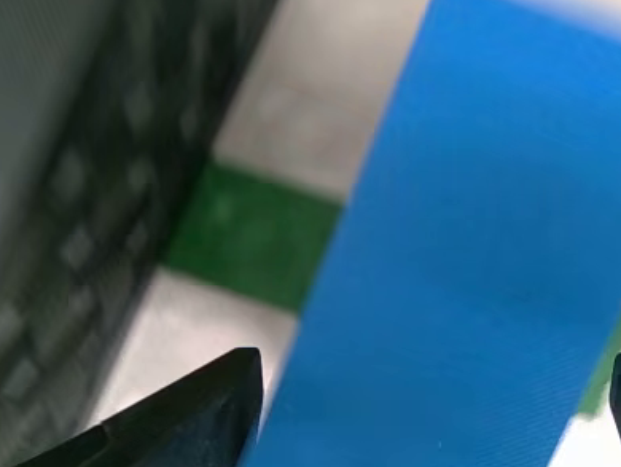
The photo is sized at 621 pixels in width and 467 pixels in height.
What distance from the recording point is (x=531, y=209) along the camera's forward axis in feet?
0.276

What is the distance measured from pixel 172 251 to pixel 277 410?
0.064 metres

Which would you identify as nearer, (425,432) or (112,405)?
(425,432)

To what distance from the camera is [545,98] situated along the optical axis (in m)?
0.084

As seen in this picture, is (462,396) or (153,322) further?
(153,322)

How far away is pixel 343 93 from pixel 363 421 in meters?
0.076

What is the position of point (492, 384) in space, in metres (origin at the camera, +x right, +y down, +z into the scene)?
(0.026, 0.022, 0.085)

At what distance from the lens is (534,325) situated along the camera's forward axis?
8.4cm

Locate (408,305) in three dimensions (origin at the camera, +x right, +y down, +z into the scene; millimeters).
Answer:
(14, 10, 88)

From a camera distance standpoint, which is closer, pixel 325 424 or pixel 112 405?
pixel 325 424

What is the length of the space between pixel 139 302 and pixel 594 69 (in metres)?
0.108

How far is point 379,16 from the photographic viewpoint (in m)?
0.136

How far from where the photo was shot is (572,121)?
0.271 feet

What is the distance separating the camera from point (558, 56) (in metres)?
0.083

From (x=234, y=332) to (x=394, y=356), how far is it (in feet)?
0.213

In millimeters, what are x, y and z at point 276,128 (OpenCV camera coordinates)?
(-7, -23, 142)

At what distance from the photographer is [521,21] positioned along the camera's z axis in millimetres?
84

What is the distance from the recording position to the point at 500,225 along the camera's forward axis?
0.085m

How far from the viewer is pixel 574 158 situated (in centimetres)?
8.3

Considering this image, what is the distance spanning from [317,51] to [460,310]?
0.076 m
